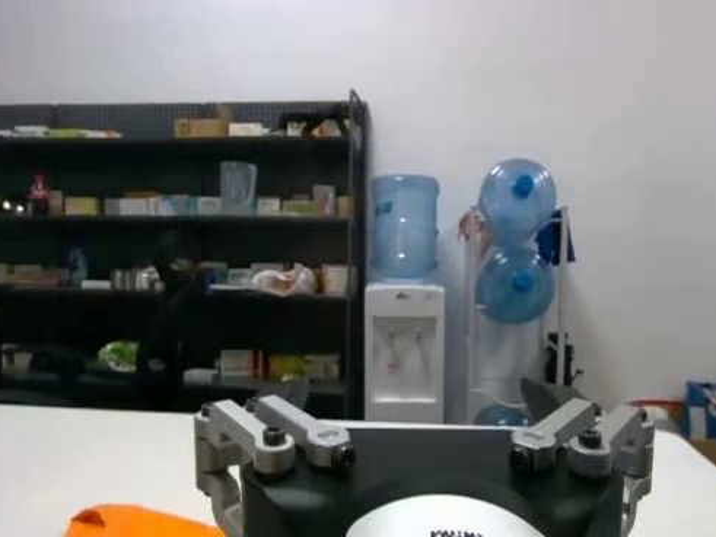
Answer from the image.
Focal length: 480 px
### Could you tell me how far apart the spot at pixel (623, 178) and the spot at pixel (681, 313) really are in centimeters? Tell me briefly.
Best guess: 62 centimeters.

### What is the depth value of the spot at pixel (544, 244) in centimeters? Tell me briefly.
The depth is 171 centimeters.

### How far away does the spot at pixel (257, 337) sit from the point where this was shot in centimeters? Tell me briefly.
Approximately 214 centimeters.

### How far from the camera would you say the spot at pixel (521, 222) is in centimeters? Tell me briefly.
Approximately 160 centimeters.

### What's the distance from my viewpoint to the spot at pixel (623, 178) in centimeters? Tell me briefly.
That's 194 centimeters.

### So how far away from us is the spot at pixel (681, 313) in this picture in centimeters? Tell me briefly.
Roughly 193 centimeters.

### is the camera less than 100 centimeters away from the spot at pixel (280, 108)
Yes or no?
no

